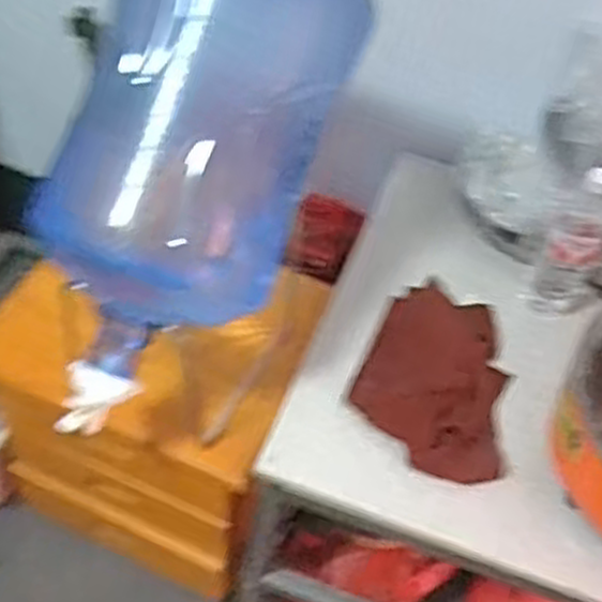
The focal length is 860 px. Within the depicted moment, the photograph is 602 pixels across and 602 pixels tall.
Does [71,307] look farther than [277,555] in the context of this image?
No

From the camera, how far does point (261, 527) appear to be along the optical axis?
108.7cm

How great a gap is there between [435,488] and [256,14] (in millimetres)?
544

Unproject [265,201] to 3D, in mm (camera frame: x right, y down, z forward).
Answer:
(-36, -99, 867)

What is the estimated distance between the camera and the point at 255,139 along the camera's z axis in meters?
0.833

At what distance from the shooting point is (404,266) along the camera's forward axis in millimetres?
1193

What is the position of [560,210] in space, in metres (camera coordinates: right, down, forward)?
(0.323, -0.112, 1.082)

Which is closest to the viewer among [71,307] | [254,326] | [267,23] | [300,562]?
[267,23]

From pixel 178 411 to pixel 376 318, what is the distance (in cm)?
28.7

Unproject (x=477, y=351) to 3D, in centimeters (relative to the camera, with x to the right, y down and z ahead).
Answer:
(21.7, 6.3, 106.1)

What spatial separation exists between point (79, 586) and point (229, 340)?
58.4 cm

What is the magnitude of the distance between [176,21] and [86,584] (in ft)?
3.195

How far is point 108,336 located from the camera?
0.914 meters

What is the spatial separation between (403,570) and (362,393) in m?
0.436

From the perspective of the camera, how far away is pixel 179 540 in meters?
1.350

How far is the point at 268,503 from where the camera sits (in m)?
1.056

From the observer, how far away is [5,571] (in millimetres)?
1436

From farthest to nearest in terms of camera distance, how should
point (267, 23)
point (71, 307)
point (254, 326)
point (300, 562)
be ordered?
point (300, 562)
point (254, 326)
point (71, 307)
point (267, 23)

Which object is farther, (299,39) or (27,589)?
(27,589)

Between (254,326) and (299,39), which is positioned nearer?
(299,39)

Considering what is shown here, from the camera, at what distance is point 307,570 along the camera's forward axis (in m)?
1.307

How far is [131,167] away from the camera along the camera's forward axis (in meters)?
0.838

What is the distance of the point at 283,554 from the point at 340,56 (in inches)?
30.68
